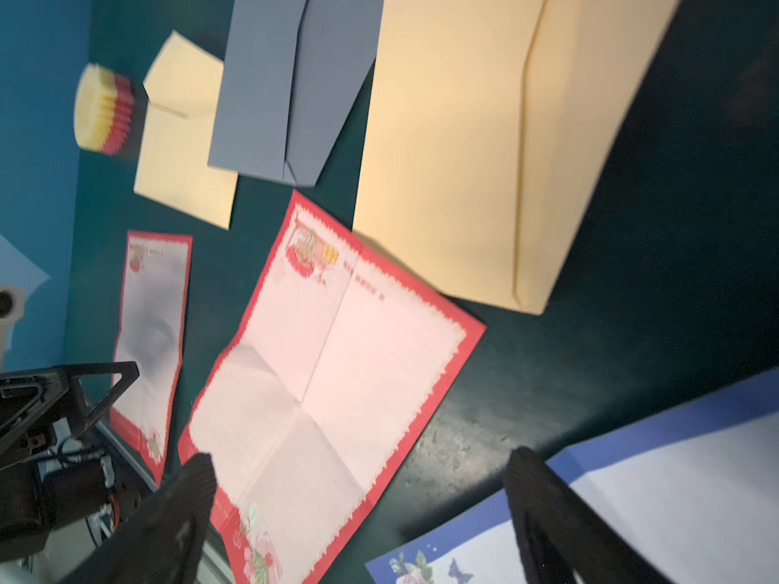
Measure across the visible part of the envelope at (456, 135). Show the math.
Actual span ≈ 13.2 cm
Edges: (367, 123), (606, 157)
Span in the image = sqrt((606 - 367)^2 + (157 - 123)^2) = 241 px
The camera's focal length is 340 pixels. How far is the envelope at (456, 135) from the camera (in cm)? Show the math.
Depth = focal length * actual span / span in the image = 340 * 13.2 / 241 = 18.6 cm
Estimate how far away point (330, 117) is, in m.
0.240
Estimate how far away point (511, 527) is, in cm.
7.5
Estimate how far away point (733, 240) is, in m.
0.125
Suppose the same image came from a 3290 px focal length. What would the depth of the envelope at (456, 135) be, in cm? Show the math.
Depth = focal length * actual span / span in the image = 3290 * 13.2 / 241 = 180.2 cm
